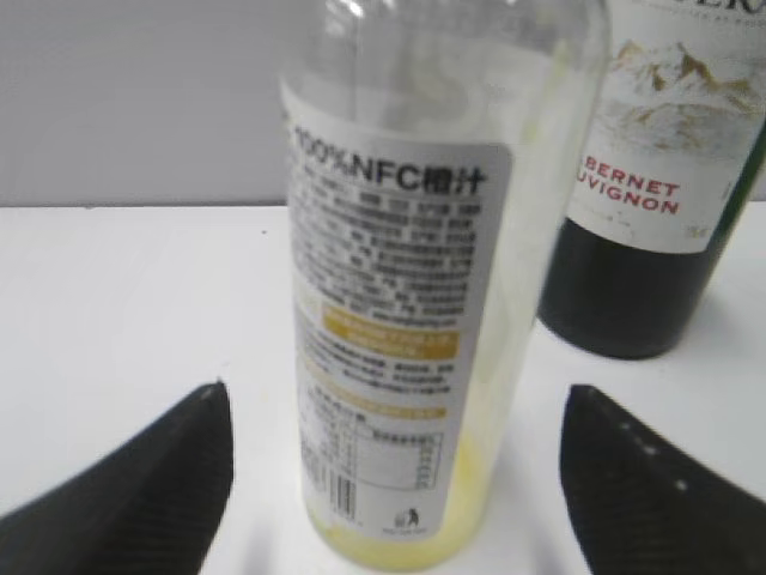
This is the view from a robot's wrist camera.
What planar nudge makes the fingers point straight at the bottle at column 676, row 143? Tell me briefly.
77mm right and 49mm up, roughly.
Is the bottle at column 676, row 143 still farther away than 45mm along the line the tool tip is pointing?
yes
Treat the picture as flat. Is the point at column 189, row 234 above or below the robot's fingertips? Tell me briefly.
In the picture, the point at column 189, row 234 is above the robot's fingertips.
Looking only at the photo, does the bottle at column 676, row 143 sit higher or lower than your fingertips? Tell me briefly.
The bottle at column 676, row 143 is higher in the photo.
